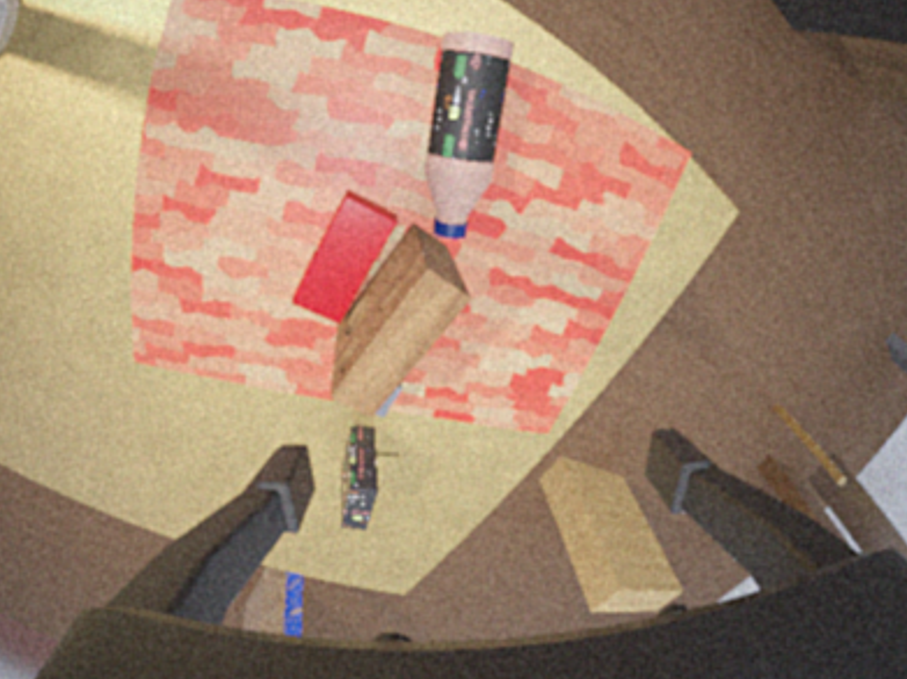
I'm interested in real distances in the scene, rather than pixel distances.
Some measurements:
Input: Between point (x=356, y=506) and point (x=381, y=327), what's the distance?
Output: approx. 22.5 centimetres
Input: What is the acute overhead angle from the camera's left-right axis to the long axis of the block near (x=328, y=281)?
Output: approx. 57 deg
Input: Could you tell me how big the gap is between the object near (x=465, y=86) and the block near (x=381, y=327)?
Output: approx. 0.7 centimetres
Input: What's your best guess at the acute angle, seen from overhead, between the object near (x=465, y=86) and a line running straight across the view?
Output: approx. 82 deg
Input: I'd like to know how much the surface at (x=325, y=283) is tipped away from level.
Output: approx. 0 deg
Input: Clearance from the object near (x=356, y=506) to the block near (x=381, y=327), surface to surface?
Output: approx. 11.0 centimetres
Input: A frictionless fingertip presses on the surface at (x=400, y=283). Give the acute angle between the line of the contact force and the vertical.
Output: approx. 89 deg
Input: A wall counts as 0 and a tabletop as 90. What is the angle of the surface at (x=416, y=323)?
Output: approx. 90 deg
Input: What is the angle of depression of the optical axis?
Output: approx. 57 deg
